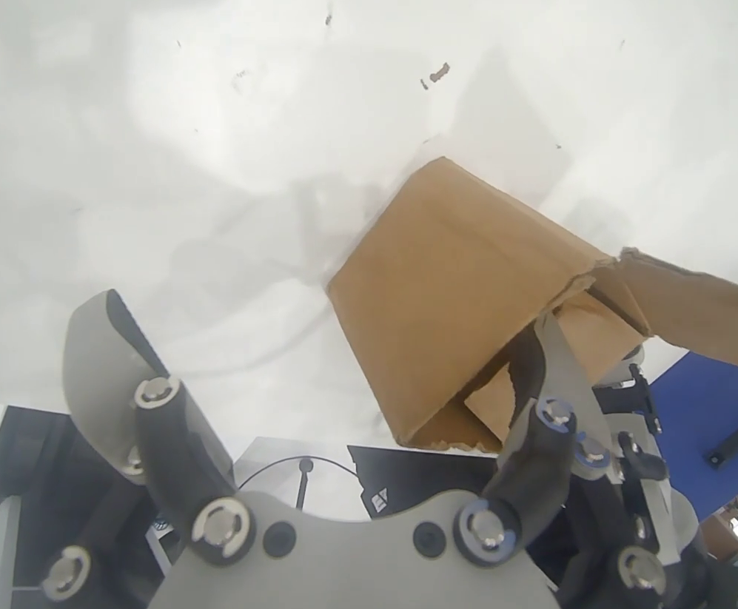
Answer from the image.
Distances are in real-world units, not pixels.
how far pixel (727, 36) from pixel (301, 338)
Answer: Around 273 mm, point to point.
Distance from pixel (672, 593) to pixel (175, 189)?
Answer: My estimate is 279 mm.
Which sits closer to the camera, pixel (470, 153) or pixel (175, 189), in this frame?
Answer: Looks like pixel (175, 189).
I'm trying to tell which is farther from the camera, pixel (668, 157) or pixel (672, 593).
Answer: That would be pixel (668, 157).
